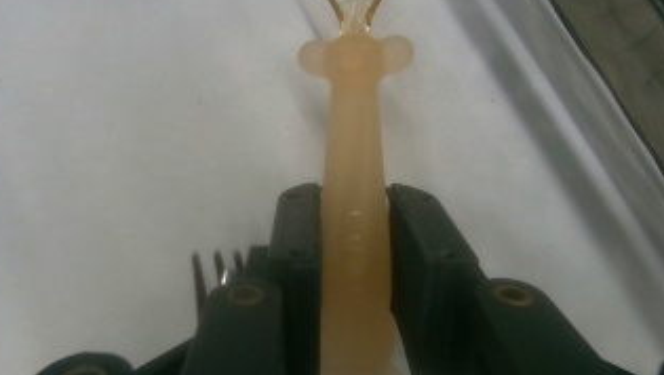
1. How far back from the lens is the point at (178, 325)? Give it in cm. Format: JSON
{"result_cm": 12.3}
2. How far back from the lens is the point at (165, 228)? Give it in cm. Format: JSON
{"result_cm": 12.7}
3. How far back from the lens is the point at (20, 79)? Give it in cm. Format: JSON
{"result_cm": 13.7}
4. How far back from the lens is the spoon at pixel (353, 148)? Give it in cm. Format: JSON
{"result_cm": 8.7}
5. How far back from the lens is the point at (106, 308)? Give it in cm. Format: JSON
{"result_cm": 12.5}
